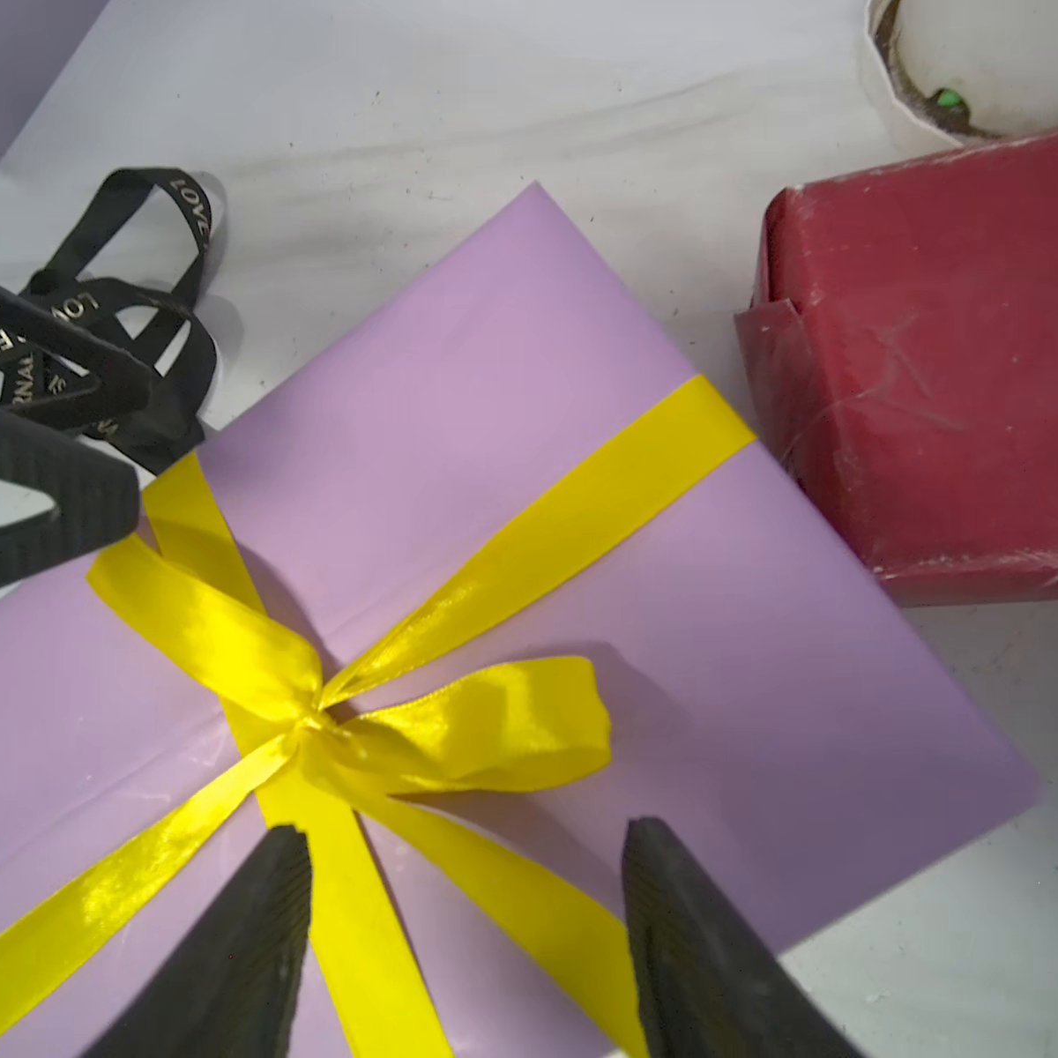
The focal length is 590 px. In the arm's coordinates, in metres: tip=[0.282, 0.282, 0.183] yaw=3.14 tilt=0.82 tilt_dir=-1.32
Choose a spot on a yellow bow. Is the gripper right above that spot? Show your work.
Yellow bow: at (356, 723)
Going straight down, the gripper lands at: (496, 829)
Error right in the picture ~ -0.032 m
Error up in the picture ~ 0.019 m
Picture right, in the arm's axes = (cos(yaw), sin(yaw)) = (cos(3.14), sin(3.14)) = (-1.000, 0.002)
Picture up, in the arm's axes = (-sin(yaw), cos(yaw)) = (-0.002, -1.000)
Move = error right * picture right + error up * picture up = -0.032 * (-1.000, 0.002) + 0.019 * (-0.002, -1.000) = (0.032, -0.019) m
Target = tip + move = (0.282, 0.282) + (0.032, -0.019) = (0.314, 0.263) m
Distance to move = sqrt(0.032**2 + (-0.019)**2) = 0.037 m
Lined up (within 0.02 m)? 0.037 >= 0.02, so no
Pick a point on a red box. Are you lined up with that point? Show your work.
Red box: at (1041, 368)
Going straight down, the gripper lands at: (496, 829)
Error right in the picture ~ 0.151 m
Error up in the picture ~ 0.111 m
Picture right, in the arm's axes = (cos(yaw), sin(yaw)) = (cos(3.14), sin(3.14)) = (-1.000, 0.002)
Picture up, in the arm's axes = (-sin(yaw), cos(yaw)) = (-0.002, -1.000)
Move = error right * picture right + error up * picture up = 0.151 * (-1.000, 0.002) + 0.111 * (-0.002, -1.000) = (-0.151, -0.111) m
Target = tip + move = (0.282, 0.282) + (-0.151, -0.111) = (0.131, 0.171) m
Distance to move = sqrt((-0.151)**2 + (-0.111)**2) = 0.187 m
Lined up (within 0.02 m)? 0.187 >= 0.02, so no
